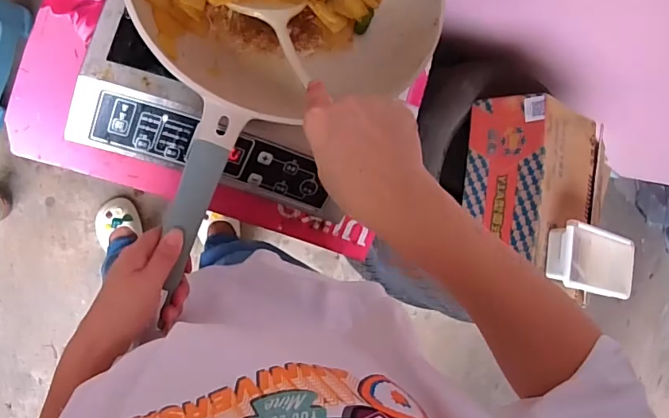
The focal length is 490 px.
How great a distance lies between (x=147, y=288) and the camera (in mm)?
366

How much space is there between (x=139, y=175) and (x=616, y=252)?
0.880 metres

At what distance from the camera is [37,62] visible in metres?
0.516

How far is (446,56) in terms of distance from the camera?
3.492ft

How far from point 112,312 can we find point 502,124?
0.886 metres

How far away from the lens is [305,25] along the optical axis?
544 millimetres

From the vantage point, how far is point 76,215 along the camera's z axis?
1.192 metres

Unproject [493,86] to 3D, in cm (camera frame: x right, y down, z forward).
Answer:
(39.9, -30.9, 114.3)

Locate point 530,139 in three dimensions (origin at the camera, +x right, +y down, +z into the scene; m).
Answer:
(0.403, -0.153, 0.936)

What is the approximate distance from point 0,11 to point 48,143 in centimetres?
58.2

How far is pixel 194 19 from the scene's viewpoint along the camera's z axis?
476 millimetres

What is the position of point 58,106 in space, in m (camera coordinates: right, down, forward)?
(-0.336, -0.144, 0.541)

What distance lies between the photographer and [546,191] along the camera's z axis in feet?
2.960

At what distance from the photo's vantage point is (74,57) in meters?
0.534

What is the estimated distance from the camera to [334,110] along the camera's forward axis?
33.0cm
